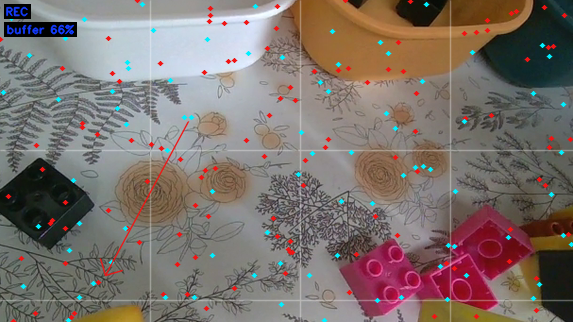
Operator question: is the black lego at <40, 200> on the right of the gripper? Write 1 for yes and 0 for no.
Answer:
0
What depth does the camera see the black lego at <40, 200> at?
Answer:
Around 177 mm.
